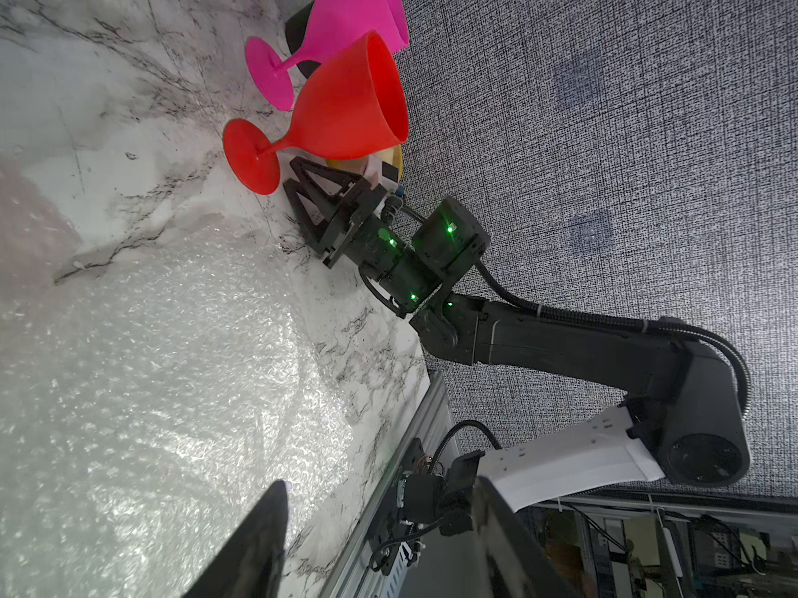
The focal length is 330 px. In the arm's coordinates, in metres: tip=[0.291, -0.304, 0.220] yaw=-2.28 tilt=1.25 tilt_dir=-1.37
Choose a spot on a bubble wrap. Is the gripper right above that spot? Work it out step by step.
Bubble wrap: at (118, 387)
Where the gripper would land: (58, 472)
Offset right in the image ≈ 0.018 m
Offset up in the image ≈ 0.045 m
Image right, in the arm's axes = (cos(yaw), sin(yaw)) = (cos(-2.28), sin(-2.28)) = (-0.651, -0.759)
Image up, in the arm's axes = (-sin(yaw), cos(yaw)) = (0.759, -0.651)
Move = offset right × image right + offset up × image up = 0.018 × (-0.651, -0.759) + 0.045 × (0.759, -0.651) = (0.022, -0.043) m
Goal = tip + move = (0.291, -0.304) + (0.022, -0.043) = (0.313, -0.347) m
Length of the move = √(0.022² + (-0.043)²) = 0.048 m
Lined up (within 0.02 m)? 0.048 ≥ 0.02, so no
